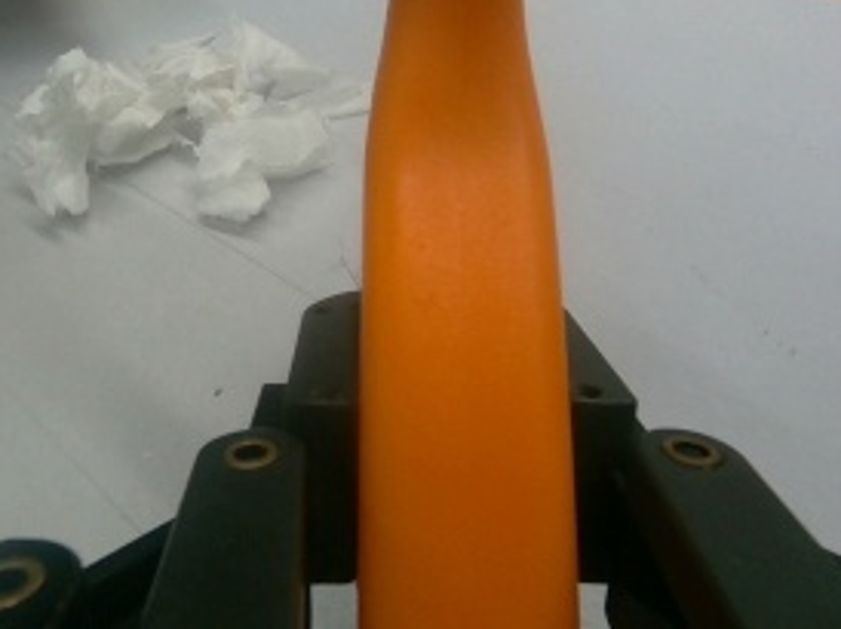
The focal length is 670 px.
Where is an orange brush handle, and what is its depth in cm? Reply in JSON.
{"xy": [465, 467], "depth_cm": 6.9}
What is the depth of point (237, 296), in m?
0.241
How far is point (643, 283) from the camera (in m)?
0.224
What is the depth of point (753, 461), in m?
0.179
